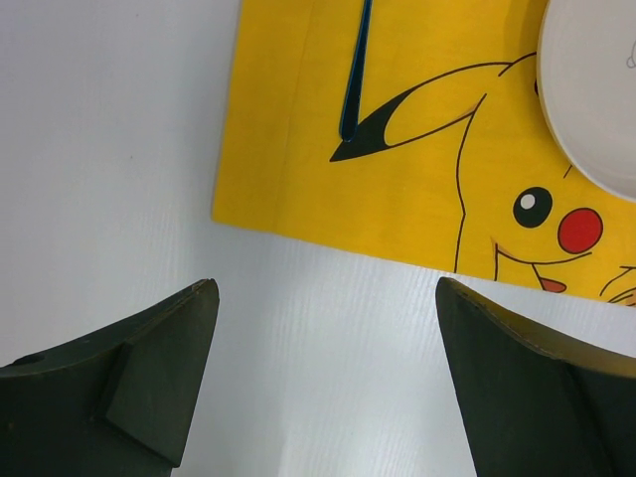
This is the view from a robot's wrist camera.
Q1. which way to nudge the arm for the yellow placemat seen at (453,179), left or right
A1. right

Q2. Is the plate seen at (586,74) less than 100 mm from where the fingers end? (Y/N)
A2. N

